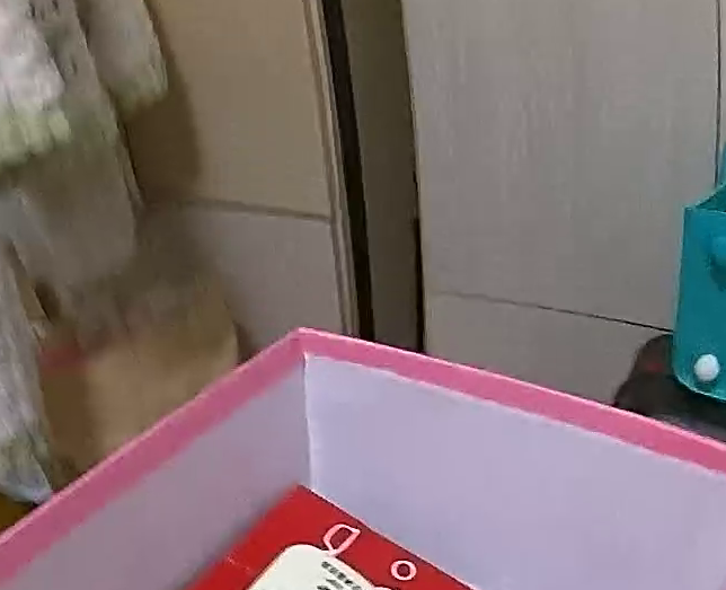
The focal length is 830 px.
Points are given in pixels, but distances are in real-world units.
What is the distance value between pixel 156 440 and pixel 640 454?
17.8cm

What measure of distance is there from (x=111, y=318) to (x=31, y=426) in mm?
355

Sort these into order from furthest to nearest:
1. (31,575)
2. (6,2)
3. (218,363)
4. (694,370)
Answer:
(218,363)
(694,370)
(6,2)
(31,575)

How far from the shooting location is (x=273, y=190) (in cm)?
125.2

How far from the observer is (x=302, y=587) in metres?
0.287

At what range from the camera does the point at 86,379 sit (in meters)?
1.035

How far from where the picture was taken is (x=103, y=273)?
4.091 ft

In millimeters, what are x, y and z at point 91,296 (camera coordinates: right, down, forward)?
(-401, -4, 1216)

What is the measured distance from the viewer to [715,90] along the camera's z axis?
82.7cm

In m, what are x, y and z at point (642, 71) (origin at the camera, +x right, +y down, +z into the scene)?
(0.306, -0.248, 0.856)

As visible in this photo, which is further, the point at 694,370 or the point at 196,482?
the point at 694,370

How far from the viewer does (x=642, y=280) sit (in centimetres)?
94.9

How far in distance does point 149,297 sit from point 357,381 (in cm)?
81.4

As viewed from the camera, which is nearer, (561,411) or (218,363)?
(561,411)

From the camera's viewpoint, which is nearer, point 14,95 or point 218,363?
point 14,95

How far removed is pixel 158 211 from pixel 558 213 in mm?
700

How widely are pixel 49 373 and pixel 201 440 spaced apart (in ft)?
2.581

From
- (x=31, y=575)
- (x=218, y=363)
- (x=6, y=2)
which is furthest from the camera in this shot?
(x=218, y=363)

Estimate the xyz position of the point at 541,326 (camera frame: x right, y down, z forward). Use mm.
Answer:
(221, 32, 1029)

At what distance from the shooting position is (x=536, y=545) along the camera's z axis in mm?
329

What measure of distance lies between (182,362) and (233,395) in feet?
2.750

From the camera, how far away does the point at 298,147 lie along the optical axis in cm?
120.0

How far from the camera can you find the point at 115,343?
3.501 feet
